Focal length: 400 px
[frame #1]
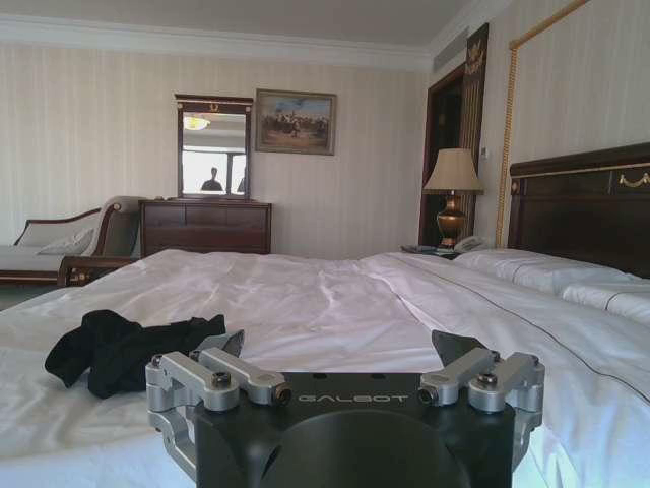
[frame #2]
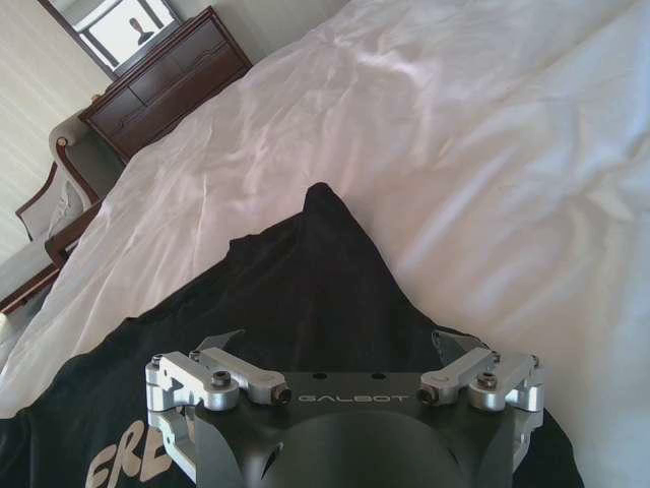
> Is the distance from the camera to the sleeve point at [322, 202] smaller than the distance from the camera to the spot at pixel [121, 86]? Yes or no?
yes
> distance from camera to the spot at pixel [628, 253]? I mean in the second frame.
about 0.22 meters
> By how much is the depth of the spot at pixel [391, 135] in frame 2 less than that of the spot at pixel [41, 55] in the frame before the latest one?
2.96 meters
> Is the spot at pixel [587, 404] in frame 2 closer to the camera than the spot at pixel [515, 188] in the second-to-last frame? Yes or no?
yes
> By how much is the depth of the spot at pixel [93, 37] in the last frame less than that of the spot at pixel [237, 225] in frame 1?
0.71 meters
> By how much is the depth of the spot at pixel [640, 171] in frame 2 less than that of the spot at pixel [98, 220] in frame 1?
2.78 meters
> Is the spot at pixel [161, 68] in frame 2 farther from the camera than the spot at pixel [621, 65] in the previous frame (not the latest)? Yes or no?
yes
